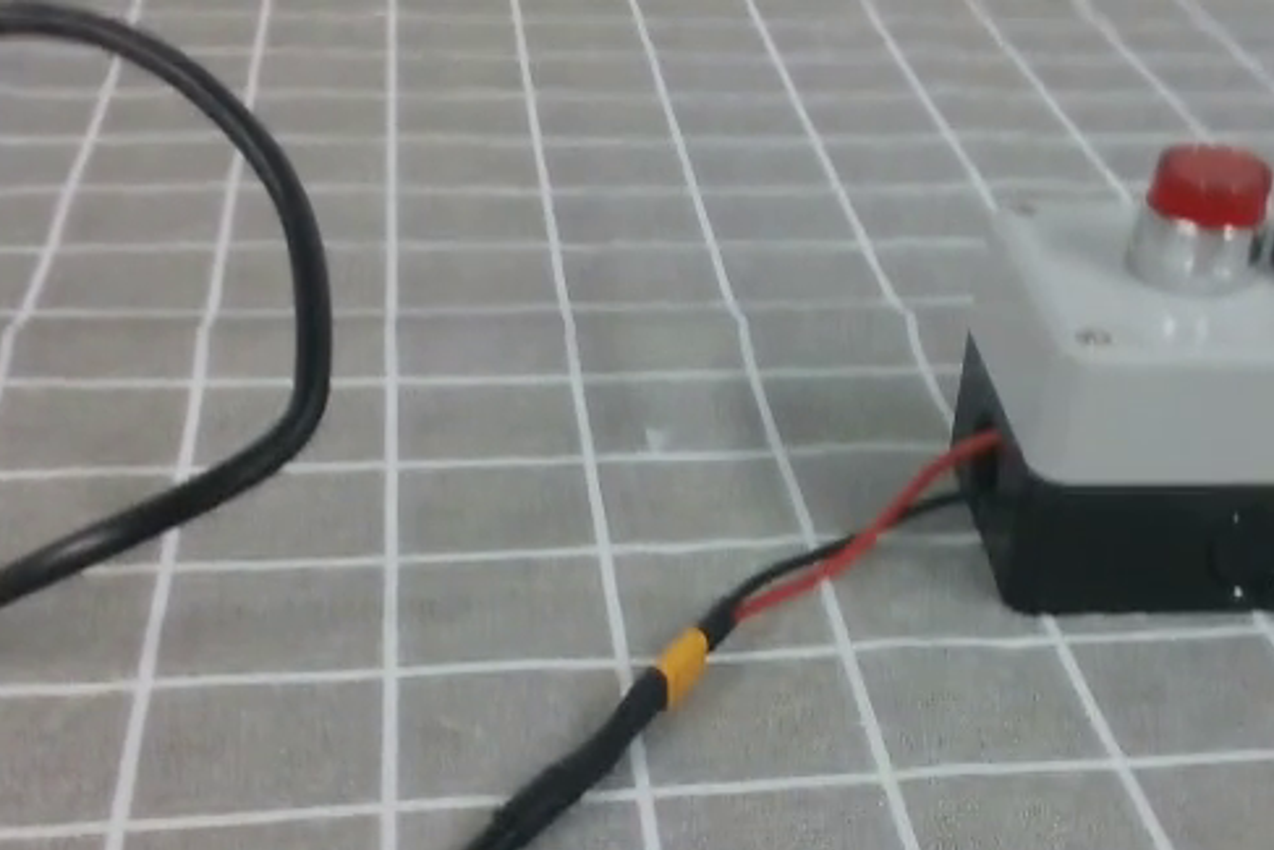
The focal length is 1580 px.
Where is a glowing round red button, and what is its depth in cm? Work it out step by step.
Location: (1207, 184)
Edge pixels: (1155, 177), (1266, 196)
Apparent span = sqrt((1266 - 1155)^2 + (196 - 177)^2) = 113 px
True span ≈ 2.2 cm
Depth = focal length * true span / apparent span = 1580 * 2.2 / 113 = 30.8 cm
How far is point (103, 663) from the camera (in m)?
0.326
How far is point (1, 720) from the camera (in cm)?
31.1
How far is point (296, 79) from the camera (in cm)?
57.5
